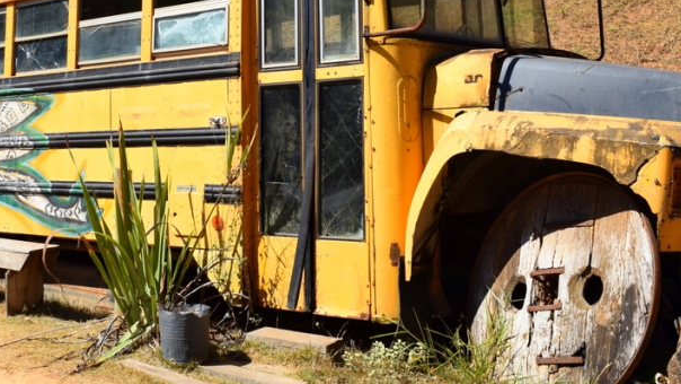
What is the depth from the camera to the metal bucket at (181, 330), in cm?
470.7
